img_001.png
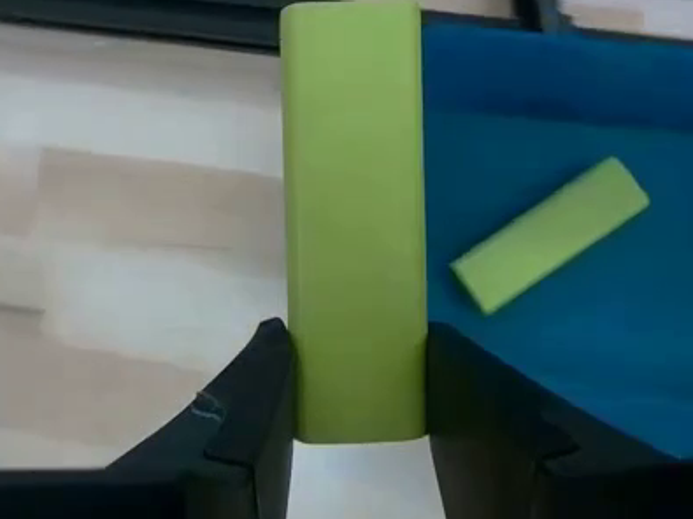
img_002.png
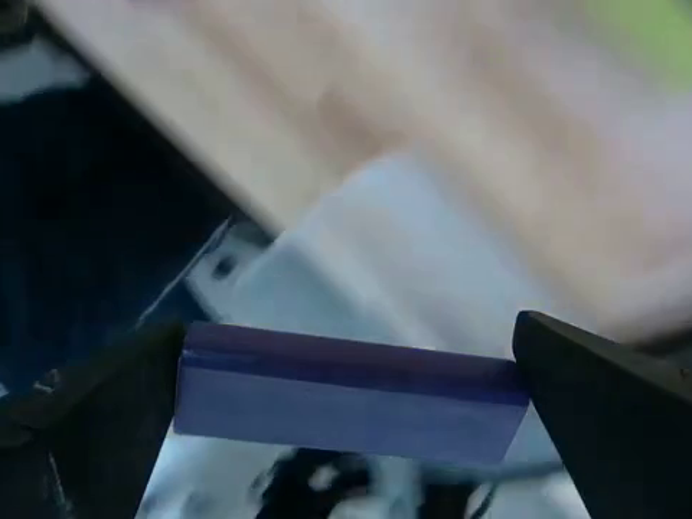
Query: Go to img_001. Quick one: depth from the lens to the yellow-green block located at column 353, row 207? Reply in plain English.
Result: The camera is 3.8in from the yellow-green block located at column 353, row 207.
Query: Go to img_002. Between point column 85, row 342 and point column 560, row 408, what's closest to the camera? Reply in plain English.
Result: Point column 560, row 408 sits closer.
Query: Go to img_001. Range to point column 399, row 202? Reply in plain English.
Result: About 3.8in from the camera.
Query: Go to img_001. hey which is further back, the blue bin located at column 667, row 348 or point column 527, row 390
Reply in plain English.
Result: The blue bin located at column 667, row 348, by depth.
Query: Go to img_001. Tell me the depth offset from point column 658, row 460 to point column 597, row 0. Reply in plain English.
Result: I'd say 6.9in.
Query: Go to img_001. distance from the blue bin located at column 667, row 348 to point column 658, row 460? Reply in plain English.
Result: About 7.8in apart.
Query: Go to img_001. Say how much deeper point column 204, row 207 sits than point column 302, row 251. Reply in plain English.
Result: 6.0in.
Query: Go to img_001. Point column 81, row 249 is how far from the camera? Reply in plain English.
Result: I'd say 9.8in.
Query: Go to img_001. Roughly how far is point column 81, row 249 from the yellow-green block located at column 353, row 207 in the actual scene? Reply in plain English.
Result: 7.7in or so.
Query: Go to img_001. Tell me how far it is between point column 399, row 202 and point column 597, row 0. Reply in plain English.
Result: The distance is about 7.7in.
